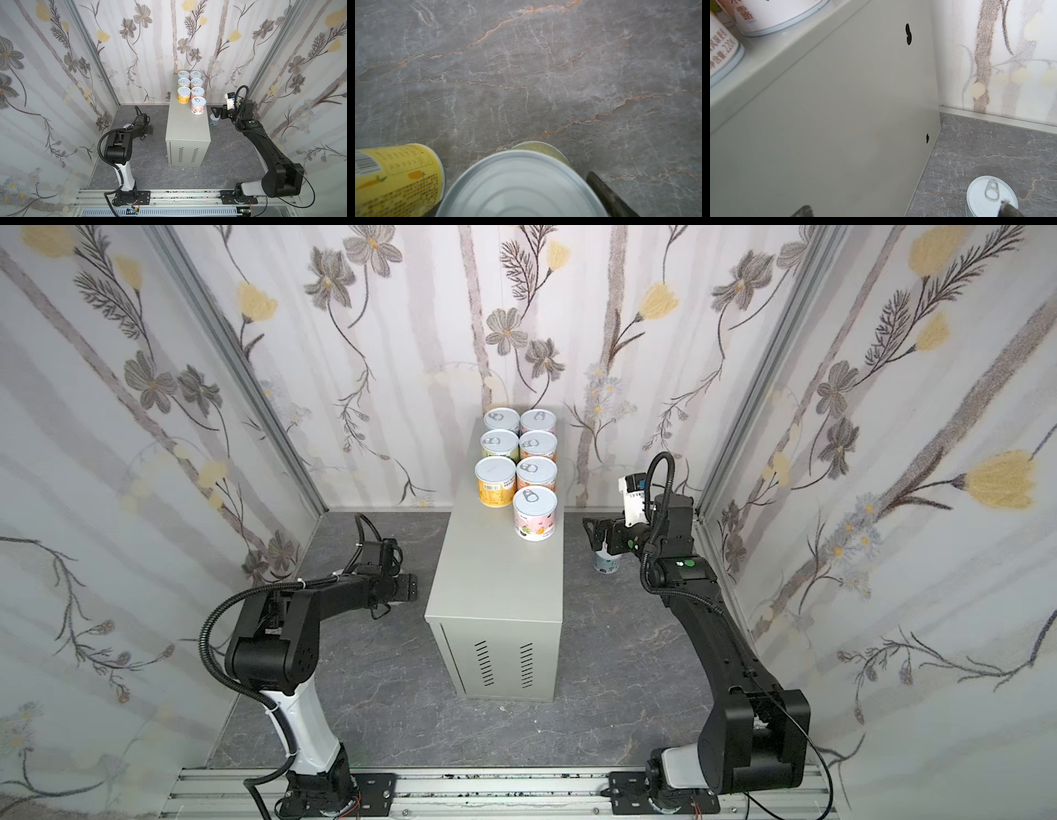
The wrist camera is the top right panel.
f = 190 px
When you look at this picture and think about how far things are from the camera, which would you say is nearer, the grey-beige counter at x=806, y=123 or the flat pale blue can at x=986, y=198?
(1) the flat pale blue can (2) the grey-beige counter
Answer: (2)
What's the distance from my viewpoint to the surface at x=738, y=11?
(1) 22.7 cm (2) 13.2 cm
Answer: (2)
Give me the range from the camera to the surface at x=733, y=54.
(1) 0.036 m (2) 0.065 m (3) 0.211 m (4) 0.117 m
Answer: (4)
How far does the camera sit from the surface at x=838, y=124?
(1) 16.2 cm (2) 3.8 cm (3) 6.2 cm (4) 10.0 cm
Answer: (1)
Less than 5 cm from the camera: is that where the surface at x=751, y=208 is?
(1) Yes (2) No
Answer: (2)
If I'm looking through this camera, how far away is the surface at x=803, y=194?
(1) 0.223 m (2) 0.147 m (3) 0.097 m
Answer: (2)
